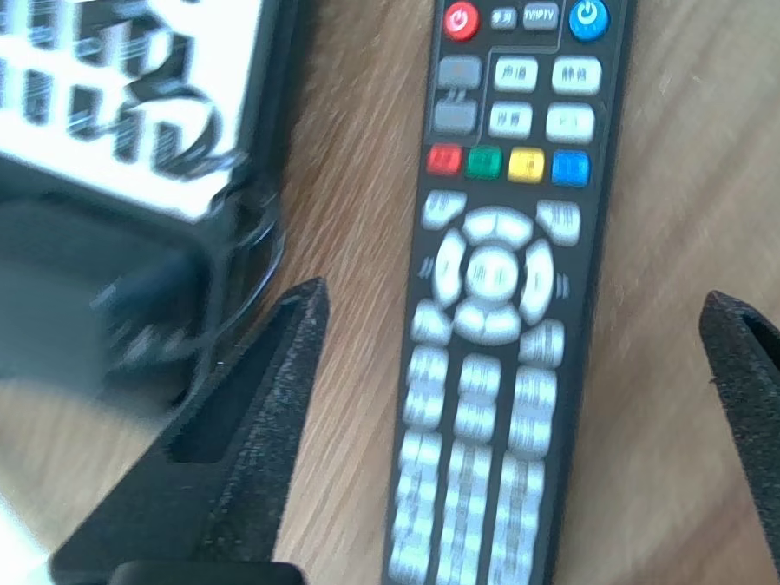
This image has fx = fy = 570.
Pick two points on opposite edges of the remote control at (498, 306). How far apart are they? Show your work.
Actual size ≈ 5.1 cm
Edges: (407, 298), (590, 316)
Size in the image = √((590 - 407)² + (316 - 298)²) = 184 px
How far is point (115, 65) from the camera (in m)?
0.155
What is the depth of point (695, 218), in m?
0.158
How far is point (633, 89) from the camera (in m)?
0.156
